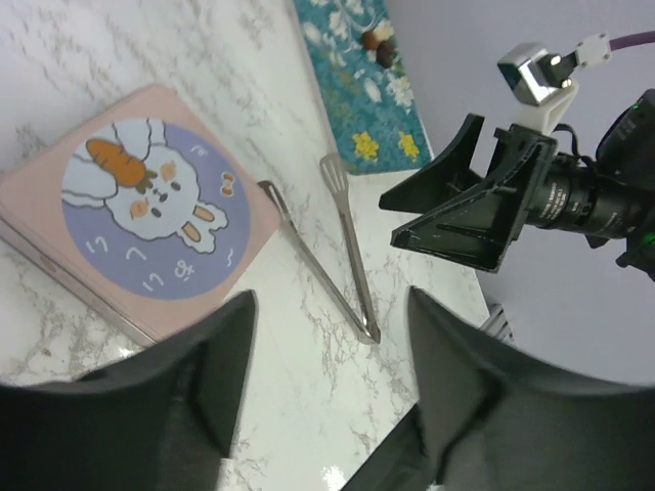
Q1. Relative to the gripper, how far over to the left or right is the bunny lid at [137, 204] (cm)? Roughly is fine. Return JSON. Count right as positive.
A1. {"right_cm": -16}

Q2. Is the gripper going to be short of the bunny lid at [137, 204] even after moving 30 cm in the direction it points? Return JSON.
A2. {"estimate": false}

